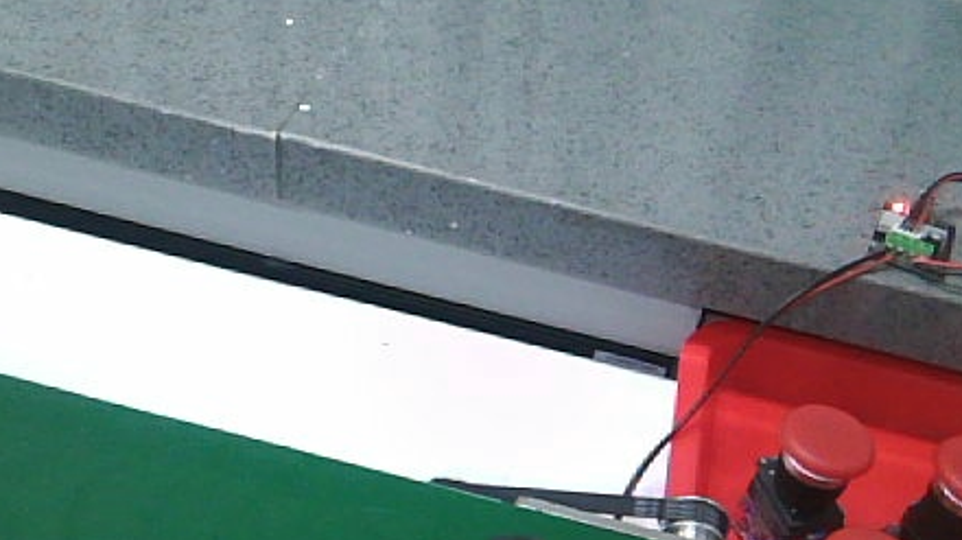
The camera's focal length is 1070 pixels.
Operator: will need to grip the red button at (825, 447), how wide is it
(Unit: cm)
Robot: Just about 3.6 centimeters.
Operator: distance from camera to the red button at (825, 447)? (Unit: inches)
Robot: Around 16.8 inches.
